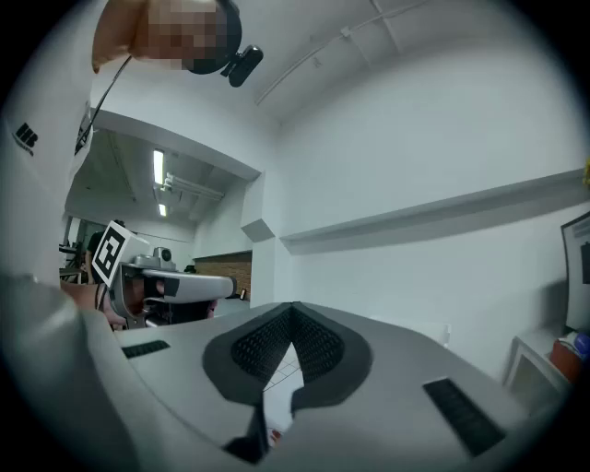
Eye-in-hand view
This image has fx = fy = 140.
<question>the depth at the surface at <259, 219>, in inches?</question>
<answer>45.0 inches</answer>
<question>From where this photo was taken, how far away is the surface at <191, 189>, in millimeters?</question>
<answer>2522 millimeters</answer>
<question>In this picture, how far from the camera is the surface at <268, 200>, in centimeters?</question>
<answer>120.9 centimeters</answer>
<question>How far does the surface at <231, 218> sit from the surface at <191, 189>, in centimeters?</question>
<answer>138.9 centimeters</answer>
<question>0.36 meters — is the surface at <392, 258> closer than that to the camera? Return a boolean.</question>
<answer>false</answer>
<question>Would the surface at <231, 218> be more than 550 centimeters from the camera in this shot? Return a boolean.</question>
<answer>false</answer>
